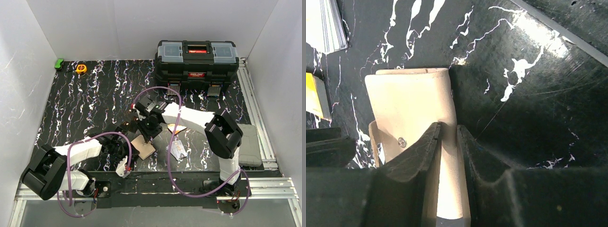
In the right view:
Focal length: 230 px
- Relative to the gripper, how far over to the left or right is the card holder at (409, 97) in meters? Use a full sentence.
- The left/right displacement of the card holder at (409, 97) relative to the tool tip is 0.027 meters to the left.
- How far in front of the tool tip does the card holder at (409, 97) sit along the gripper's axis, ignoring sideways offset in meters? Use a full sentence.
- The remaining forward travel before the fingers are even with the card holder at (409, 97) is 0.019 meters.
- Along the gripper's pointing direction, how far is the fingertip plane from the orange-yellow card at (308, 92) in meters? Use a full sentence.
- To be level with the orange-yellow card at (308, 92), the gripper must still advance 0.108 meters.
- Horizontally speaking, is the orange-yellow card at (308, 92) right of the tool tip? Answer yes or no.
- no
